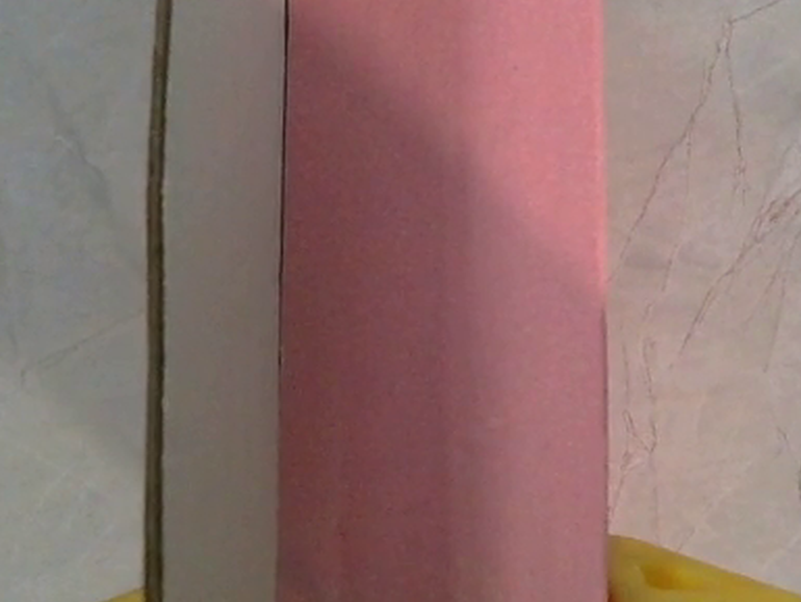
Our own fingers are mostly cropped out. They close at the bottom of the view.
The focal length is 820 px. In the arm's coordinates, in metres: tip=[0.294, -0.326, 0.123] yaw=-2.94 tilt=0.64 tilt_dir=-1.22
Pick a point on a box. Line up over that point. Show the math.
Box: pixel (433, 294)
Going straight down, the gripper lands at: (448, 585)
Error right in the image ≈ 0.003 m
Error up in the image ≈ 0.028 m
Image right, in the arm's axes = (cos(yaw), sin(yaw)) = (cos(-2.94), sin(-2.94)) = (-0.980, -0.200)
Image up, in the arm's axes = (-sin(yaw), cos(yaw)) = (0.200, -0.980)
Move = error right · image right + error up · image up = 0.003 · (-0.980, -0.200) + 0.028 · (0.200, -0.980) = (0.003, -0.028) m
Goal = tip + move = (0.294, -0.326) + (0.003, -0.028) = (0.297, -0.354) m
Distance to move = √(0.003² + (-0.028)²) = 0.028 m
Already lined up (within 0.02 m)? 0.028 ≥ 0.02, so no
